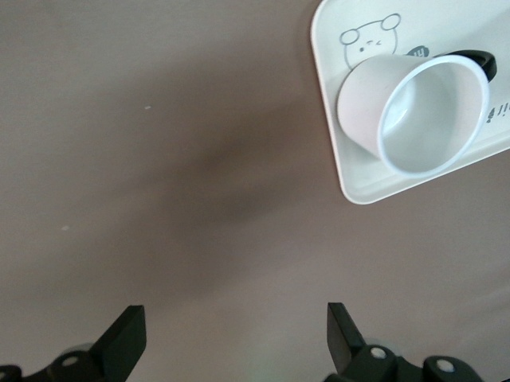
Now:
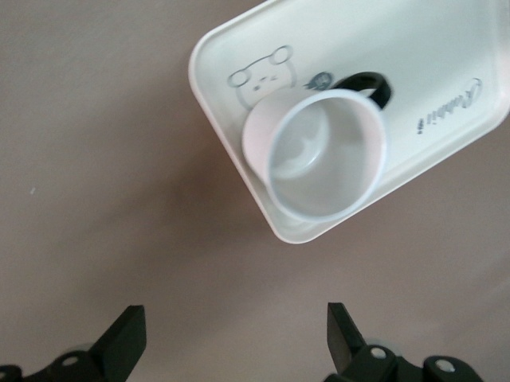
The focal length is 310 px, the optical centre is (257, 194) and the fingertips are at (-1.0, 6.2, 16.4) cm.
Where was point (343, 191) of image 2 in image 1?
[425, 155]
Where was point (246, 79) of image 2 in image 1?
[355, 39]
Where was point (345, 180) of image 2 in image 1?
[428, 146]
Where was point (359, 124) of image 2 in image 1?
[459, 94]
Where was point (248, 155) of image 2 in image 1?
[340, 112]
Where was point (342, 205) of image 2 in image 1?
[427, 166]
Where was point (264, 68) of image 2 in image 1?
[372, 32]
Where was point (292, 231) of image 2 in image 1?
[357, 193]
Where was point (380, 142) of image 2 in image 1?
[478, 112]
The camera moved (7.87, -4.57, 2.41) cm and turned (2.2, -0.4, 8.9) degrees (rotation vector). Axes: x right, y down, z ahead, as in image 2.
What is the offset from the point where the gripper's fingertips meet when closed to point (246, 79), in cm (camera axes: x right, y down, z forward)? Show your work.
In image 1: (355, 39)
Lens distortion: small
With the camera's turn undone = (355, 39) rotated by (-2.2, 0.4, -8.9) degrees = (332, 40)
Parallax in x = 332 - 246 = 86 px
Pixels from centre = 332 - 257 = 75 px
Depth = (focal length * move right - pixels from centre * move ahead) / parallax = (310 * 7.87 - 75 * 2.41) / 86 = (2439.7 - 180.75) / 86 = 2258.95 / 86 = 26.3 cm
Right of the camera = (x - centre x) * depth / focal length = (246 - 257) * 26.3 / 310 = -0.9 cm
Down from the camera = (y - centre y) * depth / focal length = (79 - 194) * 26.3 / 310 = -9.8 cm
Offset = (right, down, depth) - fingertips = (-0.9, -9.8, 26.3) - (-1.0, 6.2, 16.4) = (0.1, -16.0, 9.9) cm
If I closed now, would that point be between the fingertips? no
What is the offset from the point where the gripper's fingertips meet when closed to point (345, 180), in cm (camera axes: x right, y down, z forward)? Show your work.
In image 1: (428, 146)
Lens distortion: small
With the camera's turn undone = (428, 146) rotated by (-2.2, 0.4, -8.9) degrees = (421, 132)
Parallax in x = 421 - 345 = 76 px
Pixels from centre = 421 - 257 = 164 px
Depth = (focal length * move right - pixels from centre * move ahead) / parallax = (310 * 7.87 - 164 * 2.41) / 76 = (2439.7 - 395.24) / 76 = 2044.46 / 76 = 26.9 cm
Right of the camera = (x - centre x) * depth / focal length = (345 - 257) * 26.9 / 310 = 7.6 cm
Down from the camera = (y - centre y) * depth / focal length = (180 - 194) * 26.9 / 310 = -1.2 cm
Offset = (right, down, depth) - fingertips = (7.6, -1.2, 26.9) - (-1.0, 6.2, 16.4) = (8.6, -7.4, 10.5) cm
If I closed now, would that point be between the fingertips? no
